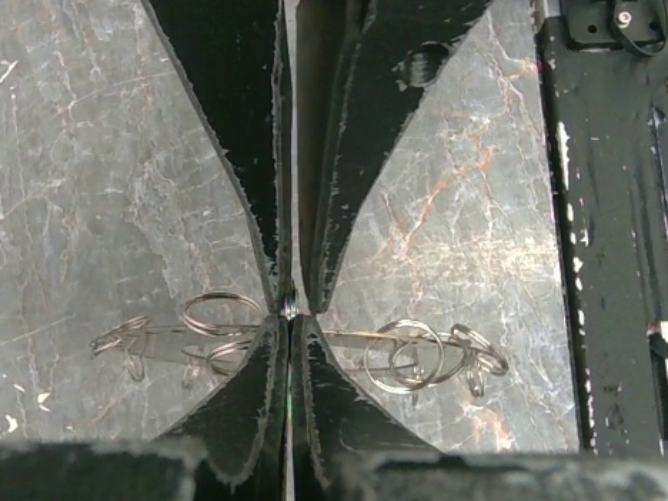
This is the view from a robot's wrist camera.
As far as I can tell, point (x=377, y=157) is 5 inches from the camera.
The image puts point (x=505, y=334) at a depth of 15 inches.
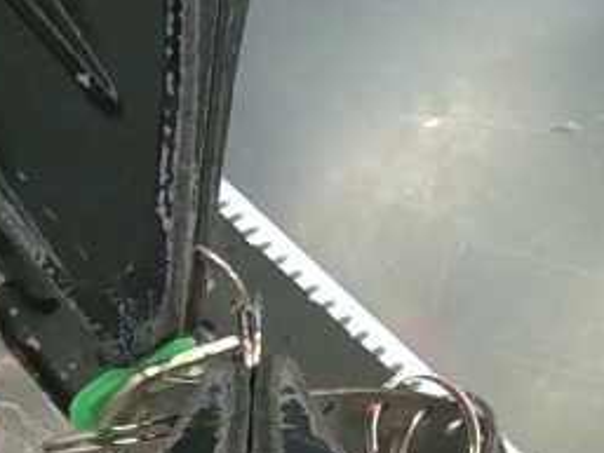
As far as I can tell, point (x=205, y=45) is 5 inches from the camera.
The image puts point (x=337, y=266) at a depth of 19 inches.
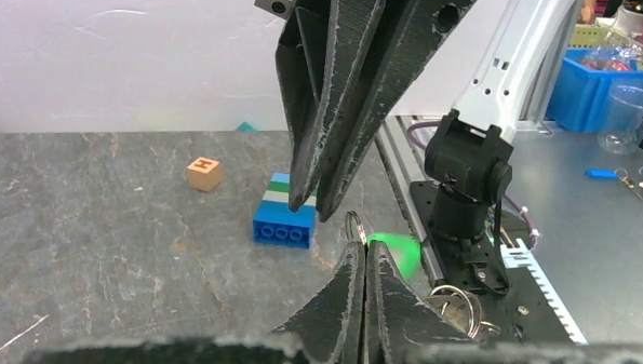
As far as I can tell, point (x=577, y=300) is 18 inches from the camera.
The image puts point (x=163, y=102) at a depth of 30 inches.
